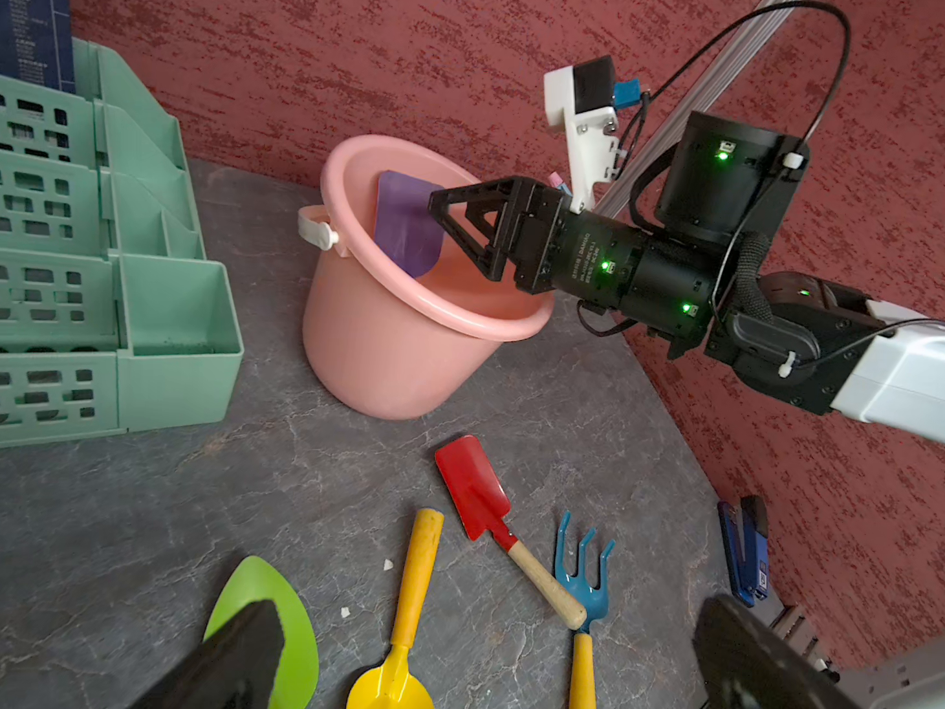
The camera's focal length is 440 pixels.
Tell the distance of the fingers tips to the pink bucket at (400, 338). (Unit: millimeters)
The gap from the gripper tips to the pink bucket at (400, 338) is around 261 mm.
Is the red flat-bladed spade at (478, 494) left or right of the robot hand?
Relative to the gripper, the red flat-bladed spade at (478, 494) is on the left.
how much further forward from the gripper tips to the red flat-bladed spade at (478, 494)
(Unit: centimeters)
Looking down the gripper's axis, the fingertips are behind the red flat-bladed spade at (478, 494) by 29.6 cm.
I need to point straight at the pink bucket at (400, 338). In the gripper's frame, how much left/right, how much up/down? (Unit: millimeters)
Aligning the claw with the pink bucket at (400, 338) in the gripper's frame takes 67 mm left and 42 mm down.
